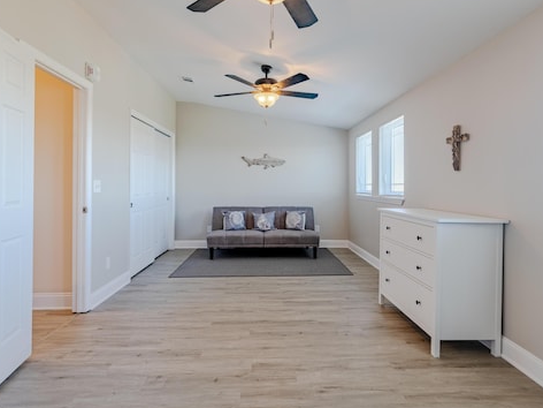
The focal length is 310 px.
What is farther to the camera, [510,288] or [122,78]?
[122,78]

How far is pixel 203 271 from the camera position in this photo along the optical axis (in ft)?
14.7

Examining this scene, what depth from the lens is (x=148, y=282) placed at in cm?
394

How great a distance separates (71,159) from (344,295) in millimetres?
3158

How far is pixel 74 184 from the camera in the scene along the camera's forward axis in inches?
116

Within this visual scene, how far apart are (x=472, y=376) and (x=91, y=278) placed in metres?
3.28

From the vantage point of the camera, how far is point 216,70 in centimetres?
396

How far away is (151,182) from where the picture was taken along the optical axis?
4843mm

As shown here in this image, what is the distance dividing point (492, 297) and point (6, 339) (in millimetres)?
3220

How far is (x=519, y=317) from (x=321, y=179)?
4412 mm

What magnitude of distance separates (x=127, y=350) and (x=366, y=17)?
3037 millimetres

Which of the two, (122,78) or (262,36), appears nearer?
(262,36)

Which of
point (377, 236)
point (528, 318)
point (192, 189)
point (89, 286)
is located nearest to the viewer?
point (528, 318)

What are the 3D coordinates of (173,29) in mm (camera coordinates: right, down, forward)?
(-950, -1685, 3002)

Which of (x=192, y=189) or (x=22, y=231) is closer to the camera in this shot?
(x=22, y=231)

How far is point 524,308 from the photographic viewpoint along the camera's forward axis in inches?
81.2

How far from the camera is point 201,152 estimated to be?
243 inches

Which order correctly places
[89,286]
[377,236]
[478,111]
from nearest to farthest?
[478,111] → [89,286] → [377,236]

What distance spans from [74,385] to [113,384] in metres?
0.23

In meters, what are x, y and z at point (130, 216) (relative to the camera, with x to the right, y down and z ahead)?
(-1.82, 0.15, 4.07)

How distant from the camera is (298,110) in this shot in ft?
17.6

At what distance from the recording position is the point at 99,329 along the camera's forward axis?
2.68 m

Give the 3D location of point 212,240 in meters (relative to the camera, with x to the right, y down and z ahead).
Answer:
(-0.99, 0.60, 5.25)
